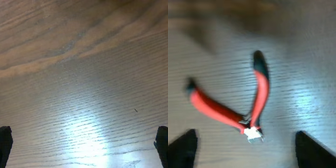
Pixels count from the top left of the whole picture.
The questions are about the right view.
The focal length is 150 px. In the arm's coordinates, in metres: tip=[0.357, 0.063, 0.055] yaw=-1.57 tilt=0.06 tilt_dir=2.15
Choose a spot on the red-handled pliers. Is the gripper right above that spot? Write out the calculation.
Red-handled pliers: pixel (219, 110)
Going straight down, the gripper lands at: (249, 87)
Gap right in the picture ≈ -0.032 m
Gap up in the picture ≈ -0.026 m
Picture right, in the arm's axes = (cos(yaw), sin(yaw)) = (cos(-1.57), sin(-1.57)) = (0.001, -1.000)
Picture up, in the arm's axes = (-sin(yaw), cos(yaw)) = (1.000, 0.001)
Move = gap right × picture right + gap up × picture up = -0.032 × (0.001, -1.000) + (-0.026) × (1.000, 0.001) = (-0.026, 0.032) m
Target = tip + move = (0.357, 0.063) + (-0.026, 0.032) = (0.331, 0.095) m
Distance to move = √((-0.026)² + 0.032²) = 0.041 m
Lined up (within 0.02 m)? 0.041 ≥ 0.02, so no
